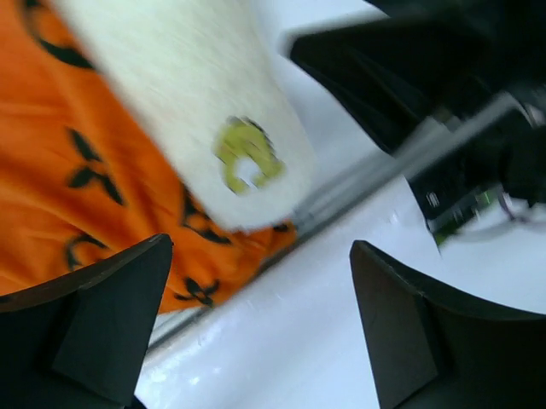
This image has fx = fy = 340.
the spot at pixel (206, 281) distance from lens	35.1 centimeters
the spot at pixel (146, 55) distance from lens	26.6 centimeters
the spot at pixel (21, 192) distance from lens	28.4 centimeters
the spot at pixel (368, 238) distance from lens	42.3 centimeters
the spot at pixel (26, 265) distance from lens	30.0 centimeters
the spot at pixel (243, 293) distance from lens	38.9 centimeters
